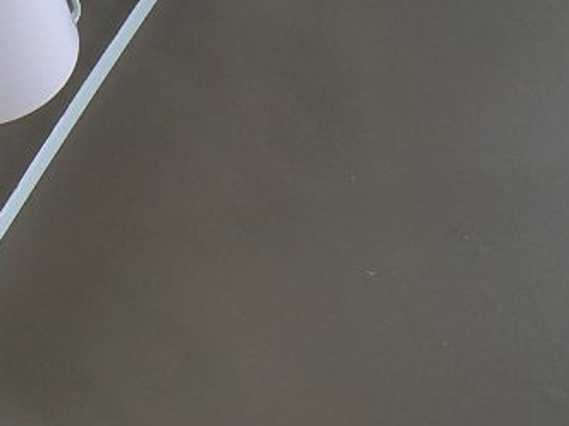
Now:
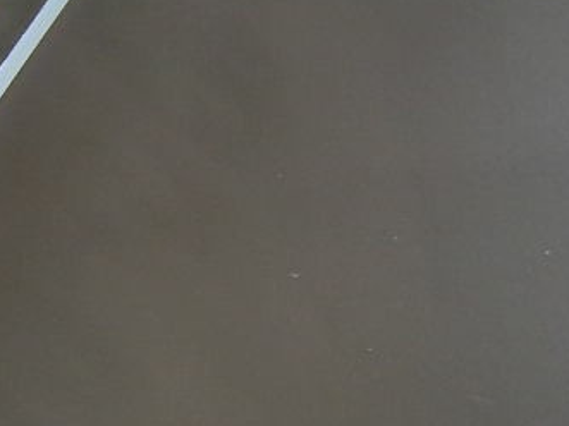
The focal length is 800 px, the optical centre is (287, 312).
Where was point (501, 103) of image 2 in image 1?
[563, 107]
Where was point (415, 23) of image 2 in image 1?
[479, 31]
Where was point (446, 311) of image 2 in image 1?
[517, 306]
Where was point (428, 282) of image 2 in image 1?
[499, 278]
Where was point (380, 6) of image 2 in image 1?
[445, 15]
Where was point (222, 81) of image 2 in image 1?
[297, 88]
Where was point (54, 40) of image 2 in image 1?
[136, 51]
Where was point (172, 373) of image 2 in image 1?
[257, 367]
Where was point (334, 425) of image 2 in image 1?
[413, 416]
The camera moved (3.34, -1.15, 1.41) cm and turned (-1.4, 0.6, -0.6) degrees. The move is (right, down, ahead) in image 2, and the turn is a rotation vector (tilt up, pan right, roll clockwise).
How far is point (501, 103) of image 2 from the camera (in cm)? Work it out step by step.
Match in image 1: (563, 107)
Lens distortion: small
With the camera's turn undone = (563, 107) rotated by (1.4, -0.6, 0.6) degrees = (558, 90)
Shift in x = 558 - 501 = 57 px
Pixels from centre = 558 - 287 = 271 px
Depth = (focal length · move right - pixels from centre · move ahead) / shift = (800 · 3.34 - 271 · 1.41) / 57 = (2672 - 382.11) / 57 = 2289.89 / 57 = 40.2 cm
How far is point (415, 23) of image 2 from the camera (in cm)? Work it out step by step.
Match in image 1: (479, 31)
Lens distortion: small
With the camera's turn undone = (479, 31) rotated by (1.4, -0.6, 0.6) degrees = (475, 12)
Shift in x = 475 - 415 = 60 px
Pixels from centre = 475 - 287 = 188 px
Depth = (focal length · move right - pixels from centre · move ahead) / shift = (800 · 3.34 - 188 · 1.41) / 60 = (2672 - 265.08) / 60 = 2406.92 / 60 = 40.1 cm
